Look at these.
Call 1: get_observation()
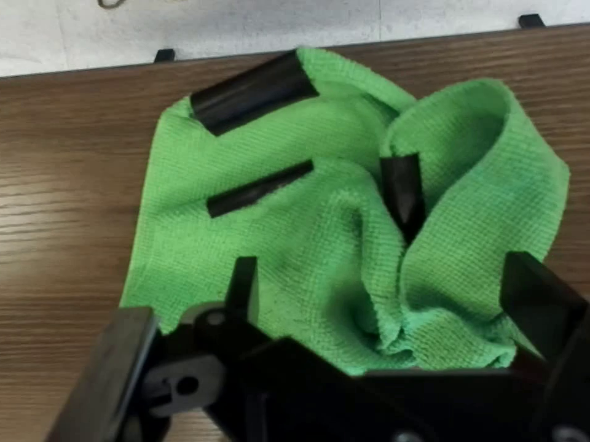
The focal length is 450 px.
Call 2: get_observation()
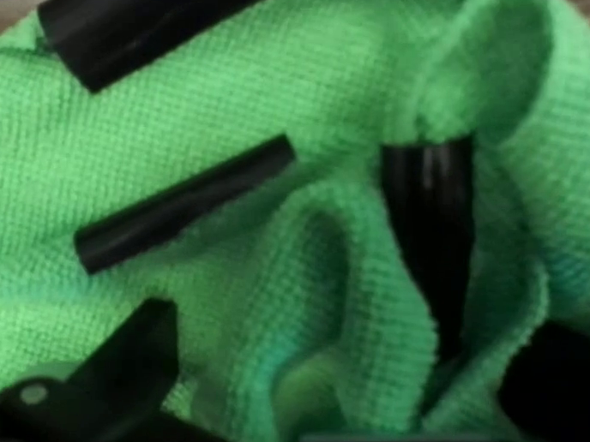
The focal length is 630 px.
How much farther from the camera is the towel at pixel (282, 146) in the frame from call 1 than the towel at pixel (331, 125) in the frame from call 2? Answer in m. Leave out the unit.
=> 0.073
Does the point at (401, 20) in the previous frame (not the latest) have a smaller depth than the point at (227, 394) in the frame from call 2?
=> No
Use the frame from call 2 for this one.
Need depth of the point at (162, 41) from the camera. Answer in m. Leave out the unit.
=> 0.138
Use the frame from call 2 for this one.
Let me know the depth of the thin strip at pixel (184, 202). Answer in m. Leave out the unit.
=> 0.139
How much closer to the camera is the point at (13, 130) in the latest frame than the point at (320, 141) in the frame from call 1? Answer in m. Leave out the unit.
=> 0.067
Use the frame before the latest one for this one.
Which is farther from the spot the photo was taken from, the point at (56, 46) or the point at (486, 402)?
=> point at (56, 46)
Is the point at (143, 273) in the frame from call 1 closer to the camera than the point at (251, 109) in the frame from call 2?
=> No
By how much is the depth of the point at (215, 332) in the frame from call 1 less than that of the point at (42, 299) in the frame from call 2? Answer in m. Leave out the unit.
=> 0.037
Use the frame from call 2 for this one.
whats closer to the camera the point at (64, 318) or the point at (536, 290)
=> point at (536, 290)
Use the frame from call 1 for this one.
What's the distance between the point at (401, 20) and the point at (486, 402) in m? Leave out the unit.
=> 0.818
